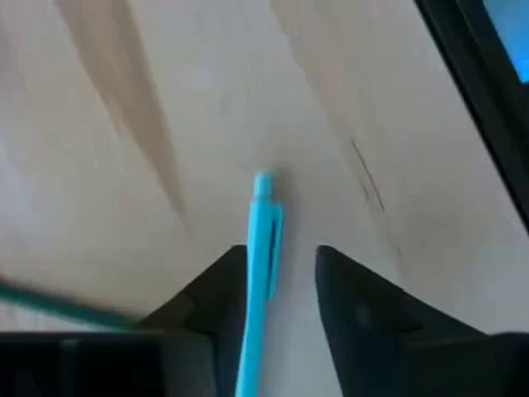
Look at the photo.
### Is the light blue pen beyond where the jaws end up after a 5 centimeters advance along their pointing direction?
Nope

